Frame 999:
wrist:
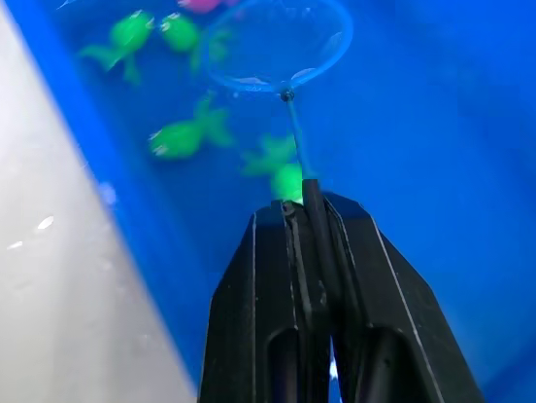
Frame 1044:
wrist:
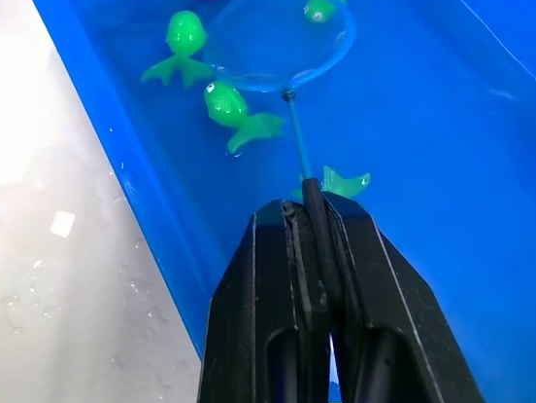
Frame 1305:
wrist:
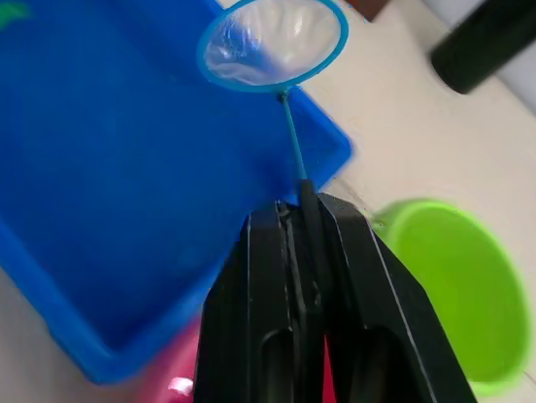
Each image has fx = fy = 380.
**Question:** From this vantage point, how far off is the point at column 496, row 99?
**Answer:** 20.9in.

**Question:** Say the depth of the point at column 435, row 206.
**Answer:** 8.9in.

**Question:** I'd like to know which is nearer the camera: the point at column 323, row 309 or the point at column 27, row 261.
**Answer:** The point at column 323, row 309.

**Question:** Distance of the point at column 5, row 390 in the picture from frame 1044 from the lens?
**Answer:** 6.3in.

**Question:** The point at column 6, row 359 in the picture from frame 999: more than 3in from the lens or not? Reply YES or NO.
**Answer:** YES.

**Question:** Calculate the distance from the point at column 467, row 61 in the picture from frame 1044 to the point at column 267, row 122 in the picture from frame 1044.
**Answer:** 4.2in.

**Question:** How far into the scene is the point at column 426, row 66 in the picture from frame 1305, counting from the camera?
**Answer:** 19.5in.

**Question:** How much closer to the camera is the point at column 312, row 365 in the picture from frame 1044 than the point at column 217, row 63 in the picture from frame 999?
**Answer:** 4.6in.

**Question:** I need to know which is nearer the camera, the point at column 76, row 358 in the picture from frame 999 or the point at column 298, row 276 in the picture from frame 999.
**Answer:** The point at column 298, row 276 in the picture from frame 999.

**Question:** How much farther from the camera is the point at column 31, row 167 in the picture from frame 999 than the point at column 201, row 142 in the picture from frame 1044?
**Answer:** 1.6in.

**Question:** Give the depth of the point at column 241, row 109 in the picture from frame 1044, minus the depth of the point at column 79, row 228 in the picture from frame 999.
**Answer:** -1.2in.

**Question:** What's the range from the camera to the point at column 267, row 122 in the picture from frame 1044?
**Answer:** 6.5in.

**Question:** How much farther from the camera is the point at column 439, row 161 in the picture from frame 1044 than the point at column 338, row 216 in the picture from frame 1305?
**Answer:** 3.7in.

